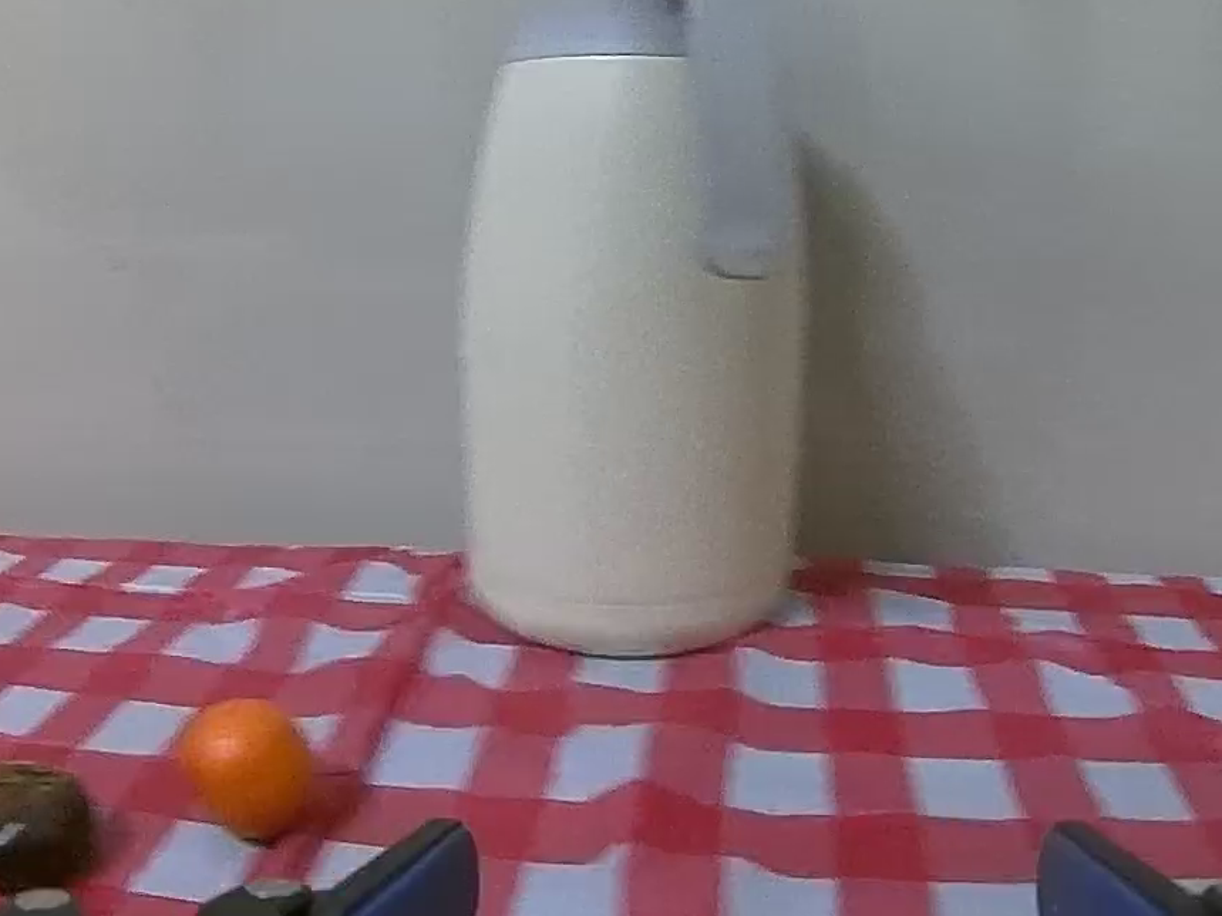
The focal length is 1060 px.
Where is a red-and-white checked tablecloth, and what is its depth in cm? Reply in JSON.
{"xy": [1076, 733], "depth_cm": 34.8}
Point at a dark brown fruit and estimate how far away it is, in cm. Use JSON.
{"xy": [26, 828], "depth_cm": 22.5}
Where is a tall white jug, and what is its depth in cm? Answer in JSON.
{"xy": [635, 292], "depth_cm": 33.5}
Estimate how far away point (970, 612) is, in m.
0.437
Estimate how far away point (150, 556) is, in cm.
44.3
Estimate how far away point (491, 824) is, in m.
0.286
